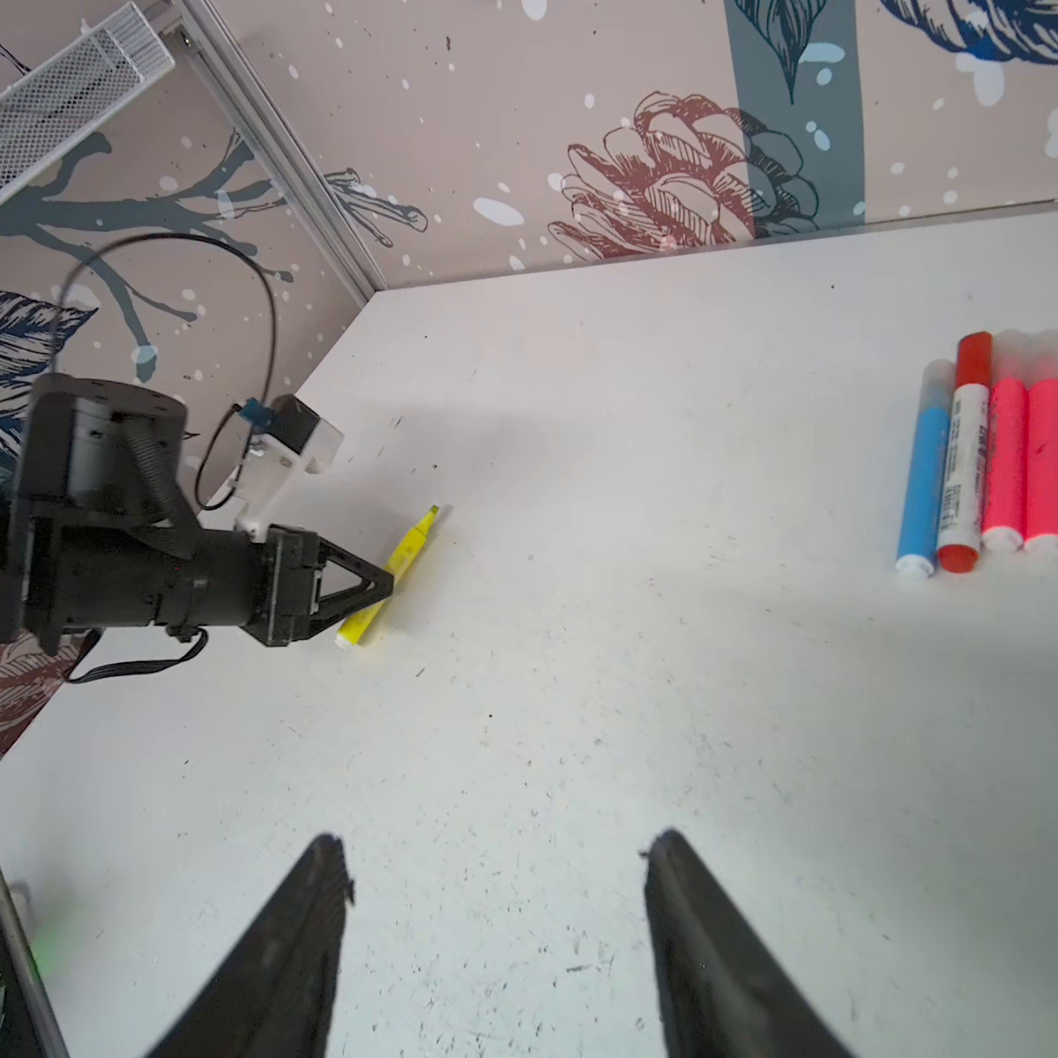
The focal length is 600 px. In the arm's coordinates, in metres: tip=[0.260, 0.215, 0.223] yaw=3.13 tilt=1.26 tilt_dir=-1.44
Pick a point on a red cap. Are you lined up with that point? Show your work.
Red cap: pixel (979, 343)
Where the gripper would land, going straight down: (723, 1015)
Error right in the image ≈ 0.219 m
Error up in the image ≈ 0.266 m
Image right, in the arm's axes = (cos(yaw), sin(yaw)) = (cos(3.13), sin(3.13)) = (-1.000, 0.012)
Image up, in the arm's axes = (-sin(yaw), cos(yaw)) = (-0.012, -1.000)
Move = error right × image right + error up × image up = 0.219 × (-1.000, 0.012) + 0.266 × (-0.012, -1.000) = (-0.222, -0.263) m
New position = tip + move = (0.260, 0.215) + (-0.222, -0.263) = (0.038, -0.048) m
Length of the move = √((-0.222)² + (-0.263)²) = 0.344 m
Lined up (within 0.02 m)? 0.344 ≥ 0.02, so no
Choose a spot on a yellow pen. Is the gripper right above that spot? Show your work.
Yellow pen: pixel (350, 633)
Where the gripper would land, going straight down: (723, 1015)
Error right in the image ≈ -0.210 m
Error up in the image ≈ 0.221 m
Image right, in the arm's axes = (cos(yaw), sin(yaw)) = (cos(3.13), sin(3.13)) = (-1.000, 0.012)
Image up, in the arm's axes = (-sin(yaw), cos(yaw)) = (-0.012, -1.000)
Move = error right × image right + error up × image up = -0.210 × (-1.000, 0.012) + 0.221 × (-0.012, -1.000) = (0.207, -0.224) m
New position = tip + move = (0.260, 0.215) + (0.207, -0.224) = (0.467, -0.009) m
Length of the move = √(0.207² + (-0.224)²) = 0.305 m
Lined up (within 0.02 m)? 0.305 ≥ 0.02, so no
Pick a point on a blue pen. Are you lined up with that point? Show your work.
Blue pen: pixel (920, 516)
Where the gripper would land, going straight down: (723, 1015)
Error right in the image ≈ 0.149 m
Error up in the image ≈ 0.176 m
Image right, in the arm's axes = (cos(yaw), sin(yaw)) = (cos(3.13), sin(3.13)) = (-1.000, 0.012)
Image up, in the arm's axes = (-sin(yaw), cos(yaw)) = (-0.012, -1.000)
Move = error right × image right + error up × image up = 0.149 × (-1.000, 0.012) + 0.176 × (-0.012, -1.000) = (-0.151, -0.174) m
New position = tip + move = (0.260, 0.215) + (-0.151, -0.174) = (0.109, 0.041) m
Length of the move = √((-0.151)² + (-0.174)²) = 0.230 m
Lined up (within 0.02 m)? 0.230 ≥ 0.02, so no
